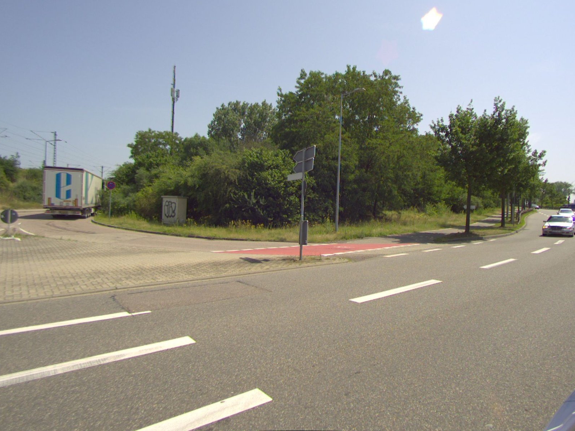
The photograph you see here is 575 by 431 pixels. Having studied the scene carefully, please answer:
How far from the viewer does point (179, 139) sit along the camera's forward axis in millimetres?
42403

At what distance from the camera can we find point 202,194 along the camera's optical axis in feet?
79.6

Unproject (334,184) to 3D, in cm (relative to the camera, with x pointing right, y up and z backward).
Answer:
(381, 240, -2893)

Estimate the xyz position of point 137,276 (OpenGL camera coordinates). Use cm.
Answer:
(-338, -131, -821)

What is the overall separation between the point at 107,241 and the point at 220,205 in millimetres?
9957

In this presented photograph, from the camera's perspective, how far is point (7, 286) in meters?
7.07

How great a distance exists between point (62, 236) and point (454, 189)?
4728cm

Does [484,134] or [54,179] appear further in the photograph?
[54,179]

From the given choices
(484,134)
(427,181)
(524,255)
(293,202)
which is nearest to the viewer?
(524,255)

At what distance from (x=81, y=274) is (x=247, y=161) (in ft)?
56.0

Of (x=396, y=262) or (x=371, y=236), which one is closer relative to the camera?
(x=396, y=262)

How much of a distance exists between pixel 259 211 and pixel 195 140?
51.8ft

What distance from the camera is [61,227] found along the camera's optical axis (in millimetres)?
22599

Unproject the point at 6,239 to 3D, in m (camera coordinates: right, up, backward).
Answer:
(-11.39, -0.92, -14.94)

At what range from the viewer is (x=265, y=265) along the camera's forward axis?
32.9 feet

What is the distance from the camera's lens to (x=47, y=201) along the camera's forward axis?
2780 cm

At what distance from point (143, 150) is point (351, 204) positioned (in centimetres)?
2552

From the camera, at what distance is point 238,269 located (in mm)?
9310

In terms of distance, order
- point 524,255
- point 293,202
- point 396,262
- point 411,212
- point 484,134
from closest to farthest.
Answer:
point 396,262
point 524,255
point 484,134
point 293,202
point 411,212

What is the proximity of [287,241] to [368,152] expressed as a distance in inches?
551

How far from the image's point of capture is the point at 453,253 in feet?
44.1

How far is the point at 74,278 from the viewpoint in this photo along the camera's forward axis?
7.73m

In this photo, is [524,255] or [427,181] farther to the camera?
[427,181]
